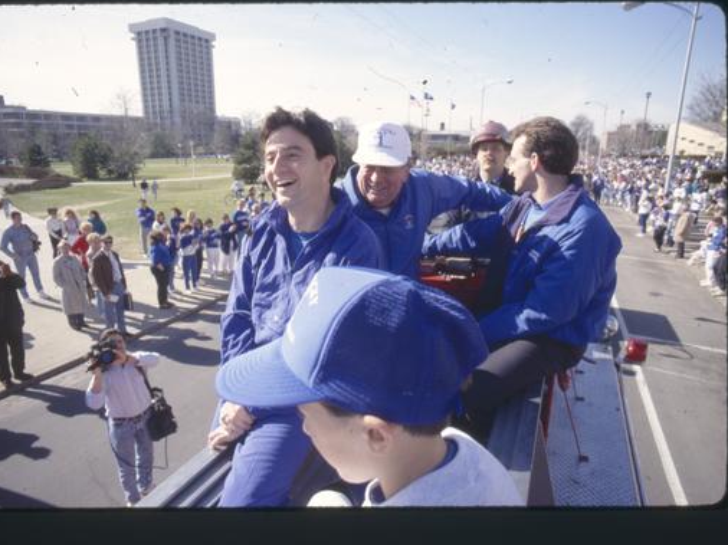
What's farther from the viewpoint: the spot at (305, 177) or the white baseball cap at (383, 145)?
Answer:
The white baseball cap at (383, 145).
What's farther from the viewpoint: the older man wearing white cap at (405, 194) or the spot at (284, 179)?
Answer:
The older man wearing white cap at (405, 194).
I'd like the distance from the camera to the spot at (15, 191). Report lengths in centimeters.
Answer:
151.6 cm.
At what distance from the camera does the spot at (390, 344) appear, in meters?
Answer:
1.033 m.
